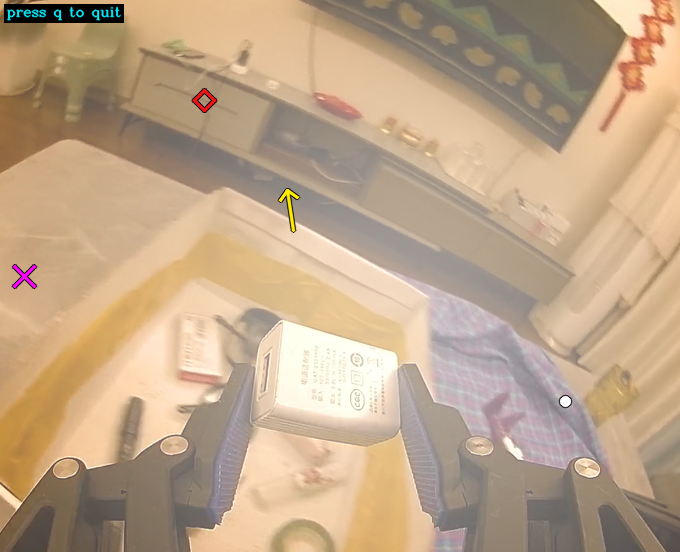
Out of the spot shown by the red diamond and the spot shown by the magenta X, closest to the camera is the spot shown by the magenta X.
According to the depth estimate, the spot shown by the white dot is 0.491 metres from the camera.
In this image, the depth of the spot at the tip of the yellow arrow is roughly 1.744 metres.
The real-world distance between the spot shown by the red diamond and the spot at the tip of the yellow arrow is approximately 0.599 metres.
